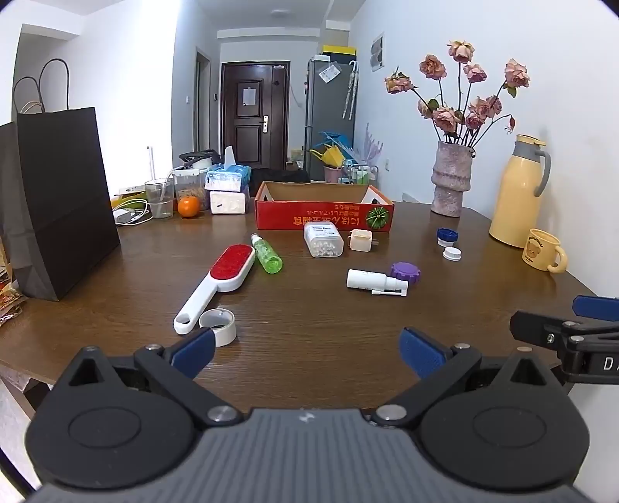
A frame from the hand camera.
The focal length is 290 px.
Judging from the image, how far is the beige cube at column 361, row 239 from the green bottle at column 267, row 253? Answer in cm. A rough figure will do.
19
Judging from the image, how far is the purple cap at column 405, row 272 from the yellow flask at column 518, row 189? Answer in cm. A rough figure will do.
46
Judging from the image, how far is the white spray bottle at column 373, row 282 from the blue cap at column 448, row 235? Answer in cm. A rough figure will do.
29
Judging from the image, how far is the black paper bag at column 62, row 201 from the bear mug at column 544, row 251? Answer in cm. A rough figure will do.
101
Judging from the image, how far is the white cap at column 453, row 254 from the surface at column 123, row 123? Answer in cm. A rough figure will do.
321
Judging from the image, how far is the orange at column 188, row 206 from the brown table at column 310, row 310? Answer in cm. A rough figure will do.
50
